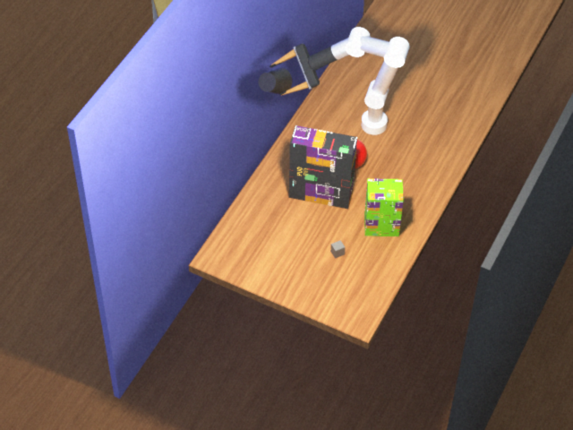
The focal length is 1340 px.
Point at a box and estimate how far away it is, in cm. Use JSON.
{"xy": [321, 167], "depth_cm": 338.0}
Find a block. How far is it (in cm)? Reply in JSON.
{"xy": [337, 249], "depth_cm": 336.2}
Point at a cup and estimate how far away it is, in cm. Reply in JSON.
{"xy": [276, 81], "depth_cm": 360.0}
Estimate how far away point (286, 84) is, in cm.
364.2
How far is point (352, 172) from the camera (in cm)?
339.7
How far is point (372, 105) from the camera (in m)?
3.565
